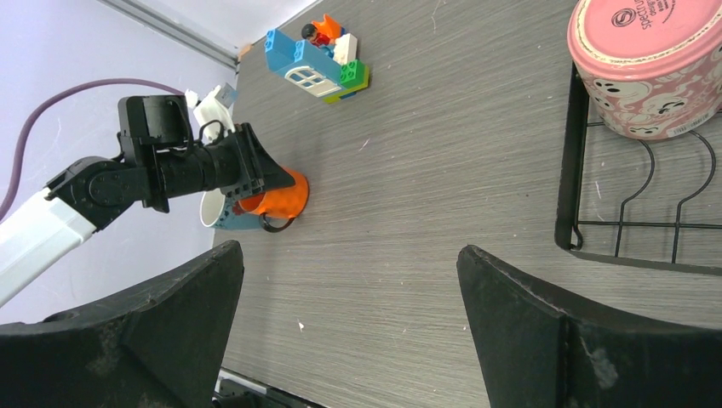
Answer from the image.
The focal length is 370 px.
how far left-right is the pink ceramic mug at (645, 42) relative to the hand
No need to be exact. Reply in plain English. About 172 mm to the right.
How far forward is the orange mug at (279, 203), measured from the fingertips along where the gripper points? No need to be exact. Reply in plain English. 292 mm.
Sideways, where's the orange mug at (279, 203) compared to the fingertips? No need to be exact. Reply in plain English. It's 116 mm to the left.
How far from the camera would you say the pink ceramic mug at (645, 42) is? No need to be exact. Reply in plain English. 212 mm from the camera.
